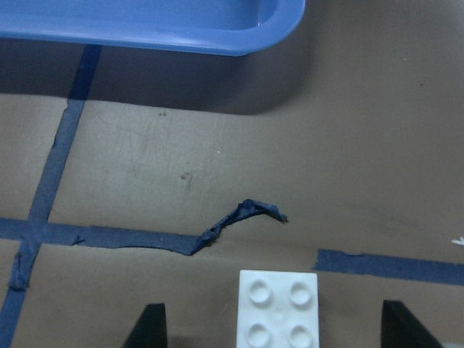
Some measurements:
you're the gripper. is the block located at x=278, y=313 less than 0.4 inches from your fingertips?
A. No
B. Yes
A.

